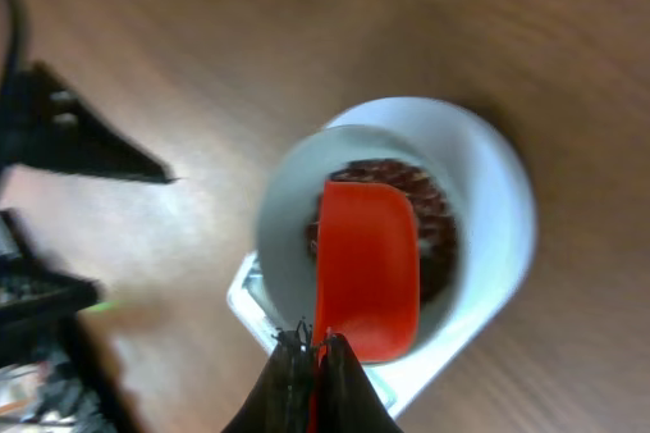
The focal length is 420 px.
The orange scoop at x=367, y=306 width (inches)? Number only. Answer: 1.1
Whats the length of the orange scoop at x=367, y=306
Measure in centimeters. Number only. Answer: 5.1
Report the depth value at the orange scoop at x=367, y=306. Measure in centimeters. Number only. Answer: 11.5
